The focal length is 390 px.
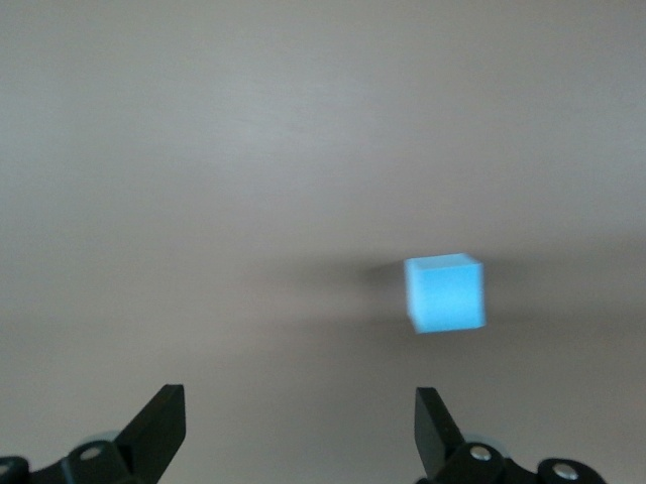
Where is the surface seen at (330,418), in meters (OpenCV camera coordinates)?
(0.005, 0.204, 0.460)

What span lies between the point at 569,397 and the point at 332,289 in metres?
0.298

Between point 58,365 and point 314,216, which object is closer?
point 314,216

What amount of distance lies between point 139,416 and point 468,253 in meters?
0.366

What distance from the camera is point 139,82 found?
396 mm

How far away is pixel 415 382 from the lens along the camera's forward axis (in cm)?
44.8

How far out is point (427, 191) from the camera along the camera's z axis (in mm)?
407

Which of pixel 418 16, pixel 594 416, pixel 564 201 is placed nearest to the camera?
pixel 418 16

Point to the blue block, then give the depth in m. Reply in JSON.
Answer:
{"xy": [444, 293], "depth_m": 0.344}

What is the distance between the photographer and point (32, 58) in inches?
15.58

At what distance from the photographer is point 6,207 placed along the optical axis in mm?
426

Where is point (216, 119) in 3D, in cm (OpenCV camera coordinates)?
(-11.3, -13.1, 40.1)

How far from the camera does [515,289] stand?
42.2 cm

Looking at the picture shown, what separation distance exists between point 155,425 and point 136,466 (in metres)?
0.013

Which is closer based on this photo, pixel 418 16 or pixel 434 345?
pixel 418 16

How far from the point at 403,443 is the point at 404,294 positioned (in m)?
0.185

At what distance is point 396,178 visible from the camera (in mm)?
406

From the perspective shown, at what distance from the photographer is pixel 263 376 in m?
0.453
